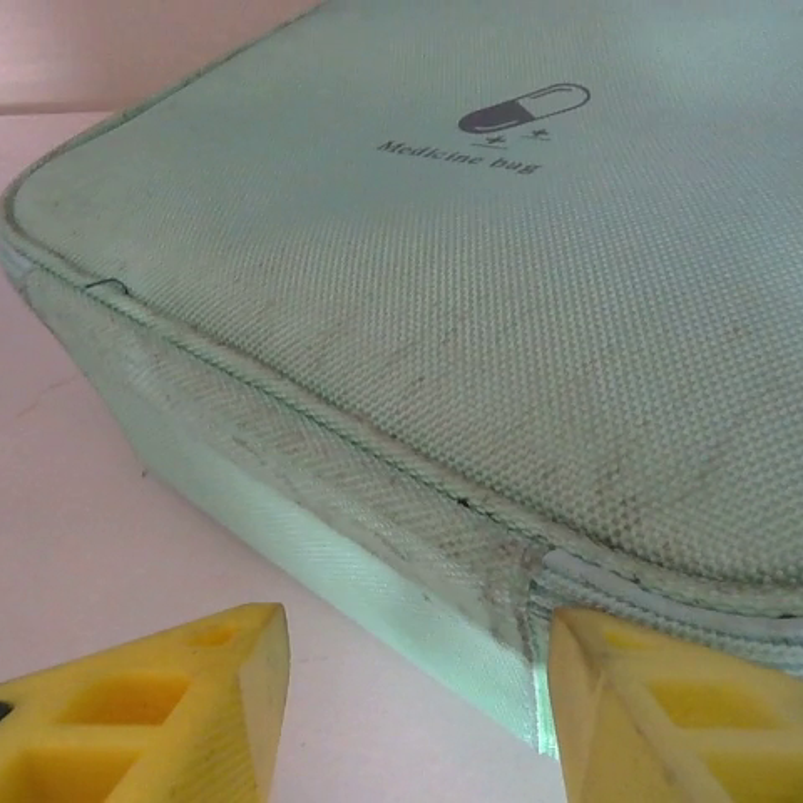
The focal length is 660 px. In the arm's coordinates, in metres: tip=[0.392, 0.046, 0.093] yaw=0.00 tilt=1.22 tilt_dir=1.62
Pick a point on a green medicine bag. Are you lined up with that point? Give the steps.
Green medicine bag: at (583, 320)
Spot straight below the gripper: (472, 784)
Gap right in the image ≈ 0.032 m
Gap up in the image ≈ 0.054 m
Image right, in the arm's axes = (cos(yaw), sin(yaw)) = (cos(0.00), sin(0.00)) = (1.000, 0.000)
Image up, in the arm's axes = (-sin(yaw), cos(yaw)) = (0.000, 1.000)
Move = gap right * image right + gap up * image up = 0.032 * (1.000, 0.000) + 0.054 * (0.000, 1.000) = (0.032, 0.054) m
Goal = tip + move = (0.392, 0.046) + (0.032, 0.054) = (0.424, 0.100) m
Length of the move = sqrt(0.032^2 + 0.054^2) = 0.063 m
Lined up (within 0.02 m)? 0.063 >= 0.02, so no
